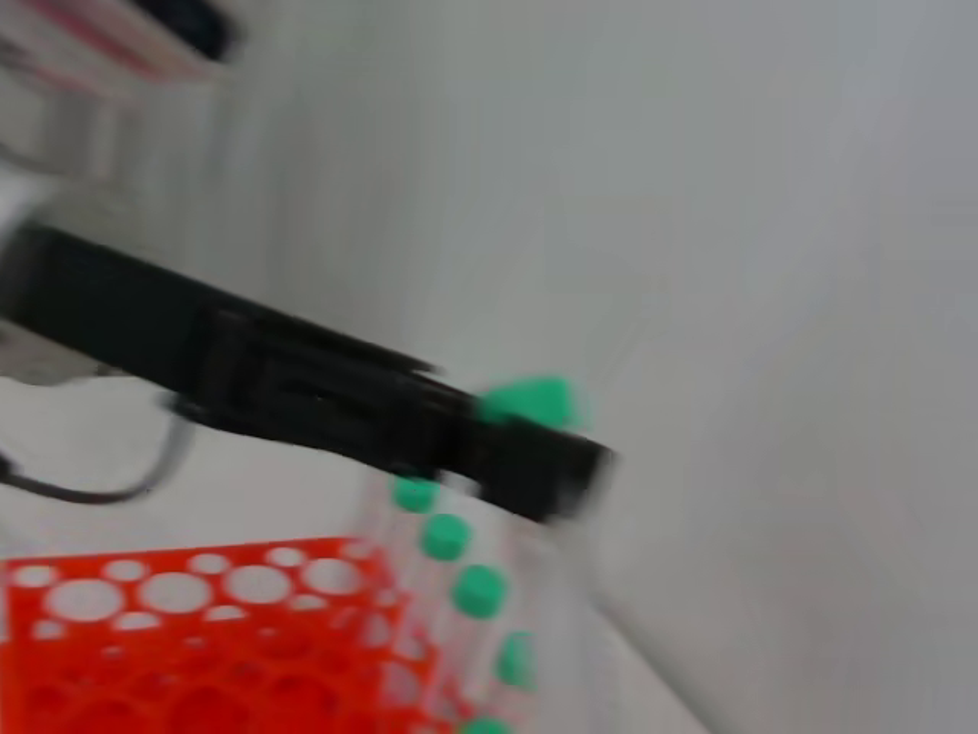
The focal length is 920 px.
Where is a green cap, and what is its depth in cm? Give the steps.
Pixel: (480, 584)
Edge pixels: (479, 566), (479, 618)
Size in the image = 618 - 566 = 52 px
Real size: about 1.9 cm
Depth = focal length * real size / size in the image = 920 * 1.9 / 52 = 33.6 cm
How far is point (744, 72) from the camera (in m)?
0.465
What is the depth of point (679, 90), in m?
0.500
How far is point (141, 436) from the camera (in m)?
0.558
